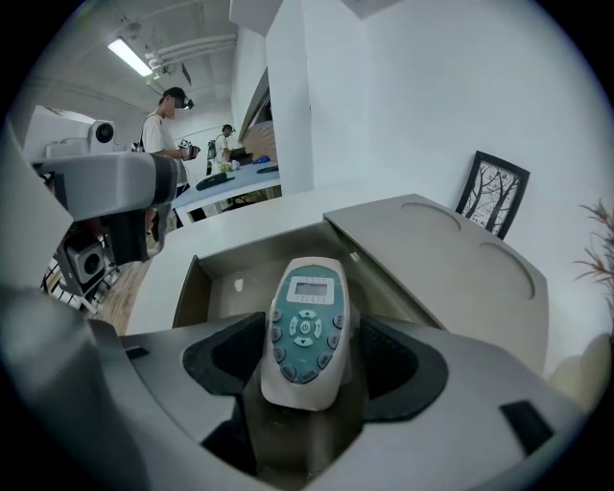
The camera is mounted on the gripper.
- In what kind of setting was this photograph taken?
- It was taken indoors, in a white-walled room resembling a workshop or laboratory.
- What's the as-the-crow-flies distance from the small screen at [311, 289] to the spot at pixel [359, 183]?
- Approx. 44.2 cm
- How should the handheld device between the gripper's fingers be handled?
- Gently by its sides, avoiding the buttons.
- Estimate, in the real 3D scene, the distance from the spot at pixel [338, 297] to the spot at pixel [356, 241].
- Approx. 5.7 cm
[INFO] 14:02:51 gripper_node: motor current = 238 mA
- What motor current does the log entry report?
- 238 mA
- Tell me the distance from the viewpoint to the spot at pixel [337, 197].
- Approx. 35.0 cm
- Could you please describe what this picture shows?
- A gripper holds a white and teal remote control above an open grey box on a white surface, with a framed picture of bare trees to the right and two people in caps in the background.
